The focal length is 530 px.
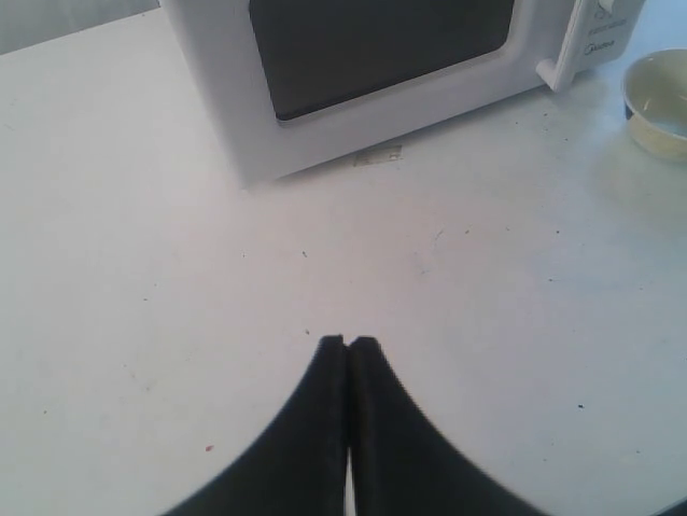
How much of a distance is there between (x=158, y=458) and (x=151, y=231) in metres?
0.210

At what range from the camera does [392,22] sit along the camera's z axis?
0.404 meters

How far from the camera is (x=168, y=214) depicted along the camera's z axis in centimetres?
51.1

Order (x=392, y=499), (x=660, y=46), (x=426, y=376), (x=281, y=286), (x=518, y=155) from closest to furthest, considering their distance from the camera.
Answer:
(x=392, y=499) → (x=426, y=376) → (x=281, y=286) → (x=518, y=155) → (x=660, y=46)

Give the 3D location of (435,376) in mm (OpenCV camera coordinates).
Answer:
(69, 88, 401)

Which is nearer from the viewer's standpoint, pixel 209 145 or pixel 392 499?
pixel 392 499

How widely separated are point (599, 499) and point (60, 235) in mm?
491

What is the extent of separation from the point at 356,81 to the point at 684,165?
0.321 metres

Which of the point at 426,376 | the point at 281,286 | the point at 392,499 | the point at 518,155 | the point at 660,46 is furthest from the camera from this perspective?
the point at 660,46

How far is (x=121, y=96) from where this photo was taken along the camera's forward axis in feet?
2.038

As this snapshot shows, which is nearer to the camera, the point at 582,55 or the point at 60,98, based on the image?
the point at 582,55

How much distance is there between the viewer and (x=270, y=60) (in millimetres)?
389

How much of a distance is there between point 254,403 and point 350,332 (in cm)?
9.0

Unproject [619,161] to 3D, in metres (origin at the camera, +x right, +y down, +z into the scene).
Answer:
(0.264, -0.093, 0.509)

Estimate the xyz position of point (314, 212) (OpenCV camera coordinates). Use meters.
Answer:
(-0.027, -0.043, 0.501)

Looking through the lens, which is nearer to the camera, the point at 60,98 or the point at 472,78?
the point at 472,78

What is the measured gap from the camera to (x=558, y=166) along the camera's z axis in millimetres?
511

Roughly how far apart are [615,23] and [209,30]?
0.382m

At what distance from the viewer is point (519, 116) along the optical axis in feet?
1.818

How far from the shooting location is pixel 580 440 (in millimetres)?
369

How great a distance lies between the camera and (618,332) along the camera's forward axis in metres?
0.411

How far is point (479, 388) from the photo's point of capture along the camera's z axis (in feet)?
1.293

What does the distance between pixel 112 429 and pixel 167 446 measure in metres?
0.046
